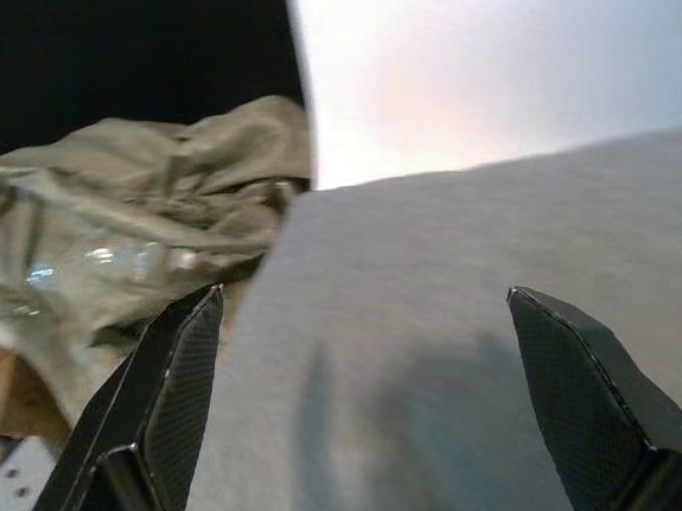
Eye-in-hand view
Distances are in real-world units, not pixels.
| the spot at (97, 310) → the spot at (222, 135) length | 227 millimeters |
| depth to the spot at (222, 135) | 527 millimeters |
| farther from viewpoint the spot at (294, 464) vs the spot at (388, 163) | the spot at (388, 163) |
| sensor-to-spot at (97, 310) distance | 490 millimeters |
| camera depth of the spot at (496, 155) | 332 millimeters |
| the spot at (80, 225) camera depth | 489 millimeters |
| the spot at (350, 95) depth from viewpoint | 366 millimeters |
